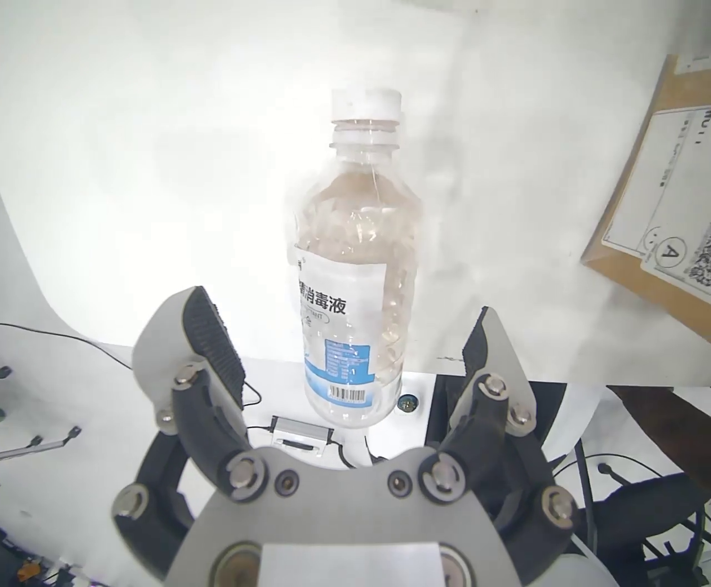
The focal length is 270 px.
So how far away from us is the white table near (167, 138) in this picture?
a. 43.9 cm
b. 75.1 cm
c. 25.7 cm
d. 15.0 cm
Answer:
d.
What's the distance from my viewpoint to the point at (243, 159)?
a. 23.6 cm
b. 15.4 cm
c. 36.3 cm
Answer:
b.
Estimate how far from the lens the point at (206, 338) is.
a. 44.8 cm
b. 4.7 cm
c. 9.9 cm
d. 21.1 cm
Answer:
c.
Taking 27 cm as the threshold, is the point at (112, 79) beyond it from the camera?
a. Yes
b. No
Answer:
b.
